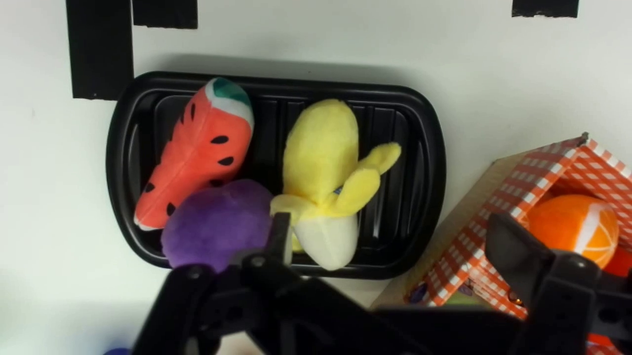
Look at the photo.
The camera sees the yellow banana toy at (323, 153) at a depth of 243 mm.
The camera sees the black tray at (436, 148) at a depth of 269 mm.
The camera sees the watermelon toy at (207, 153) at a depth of 245 mm.
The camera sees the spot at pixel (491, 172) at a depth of 289 mm.
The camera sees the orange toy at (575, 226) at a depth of 218 mm.
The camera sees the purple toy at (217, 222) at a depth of 235 mm.
